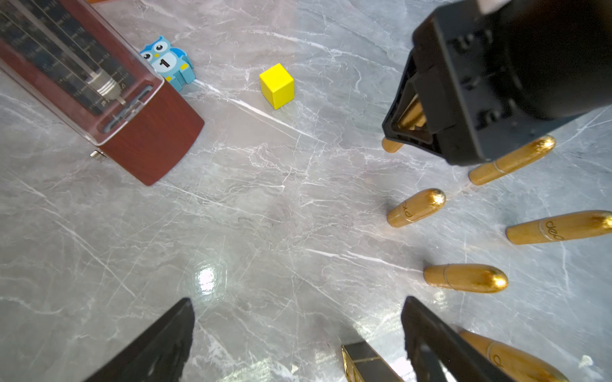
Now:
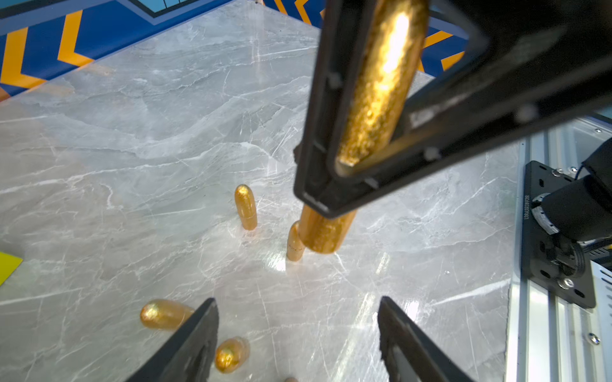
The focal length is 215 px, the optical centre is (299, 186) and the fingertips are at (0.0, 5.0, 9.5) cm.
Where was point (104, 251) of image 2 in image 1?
[345, 125]
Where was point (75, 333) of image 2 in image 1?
[316, 172]
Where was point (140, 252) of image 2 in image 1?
[371, 142]
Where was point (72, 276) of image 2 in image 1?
[321, 130]
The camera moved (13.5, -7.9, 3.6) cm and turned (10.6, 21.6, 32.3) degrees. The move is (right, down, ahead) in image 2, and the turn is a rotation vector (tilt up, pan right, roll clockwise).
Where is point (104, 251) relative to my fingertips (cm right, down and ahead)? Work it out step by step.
Match in image 1: (345, 125)
Lens distortion: small
Without the rotation = (345, 125) rotated by (-10.6, -21.6, -32.3) degrees = (239, 172)
Shift in x = 239 - 104 = 135 px
Pixels from centre = 239 - 299 = -60 px
Depth = (focal length * move right - pixels from centre * move ahead) / shift = (215 * 13.5 - (-60) * 3.6) / 135 = (2902.5 - (-216)) / 135 = 3118.5 / 135 = 23.1 cm
Right of the camera ~ -21.0 cm
Down from the camera ~ 6.6 cm
From the fingertips = (right, down, depth) - fingertips = (-21.0, 6.6, 23.1) - (0.0, 5.0, 9.5) = (-21.0, 1.6, 13.6) cm
Between the fingers? no
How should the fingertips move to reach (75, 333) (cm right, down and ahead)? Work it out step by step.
Match in image 1: (316, 172)
Lens distortion: small
Without the rotation = (316, 172) rotated by (-10.6, -21.6, -32.3) degrees = (238, 227)
Shift in x = 238 - 75 = 163 px
Pixels from centre = 238 - 299 = -61 px
Depth = (focal length * move right - pixels from centre * move ahead) / shift = (215 * 13.5 - (-61) * 3.6) / 163 = (2902.5 - (-219.6)) / 163 = 3122.1 / 163 = 19.2 cm
Right of the camera ~ -20.0 cm
Down from the camera ~ 12.4 cm
From the fingertips = (right, down, depth) - fingertips = (-20.0, 12.4, 19.2) - (0.0, 5.0, 9.5) = (-20.0, 7.4, 9.7) cm
Between the fingers? no
